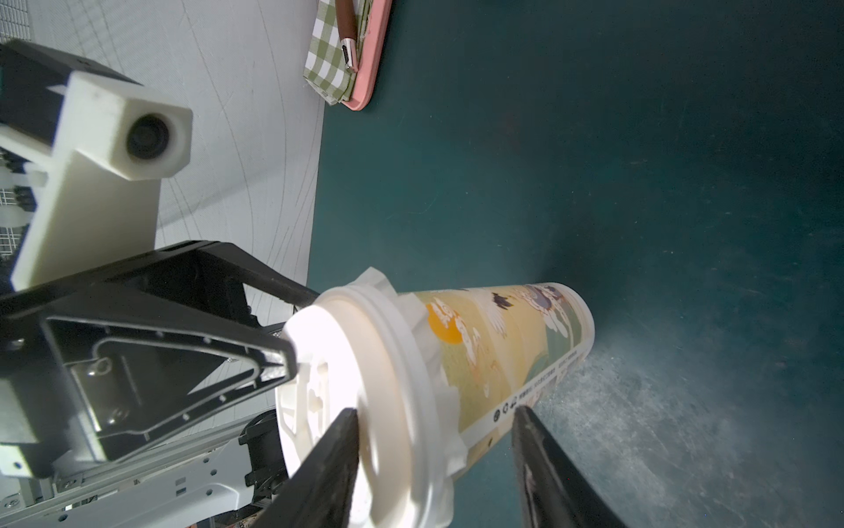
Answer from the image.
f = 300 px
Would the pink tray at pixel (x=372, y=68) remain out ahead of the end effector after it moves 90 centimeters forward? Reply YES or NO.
NO.
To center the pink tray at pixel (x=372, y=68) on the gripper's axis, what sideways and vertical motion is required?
7.5 centimeters to the left; 12.4 centimeters up.
